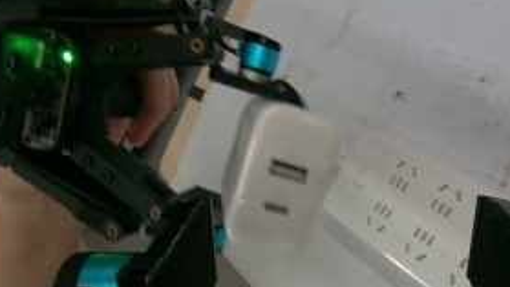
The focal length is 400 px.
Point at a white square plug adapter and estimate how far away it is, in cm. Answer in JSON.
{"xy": [260, 212], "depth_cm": 17.9}
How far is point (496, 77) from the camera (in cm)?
31.6
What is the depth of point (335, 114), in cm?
41.9
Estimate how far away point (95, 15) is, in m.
0.171
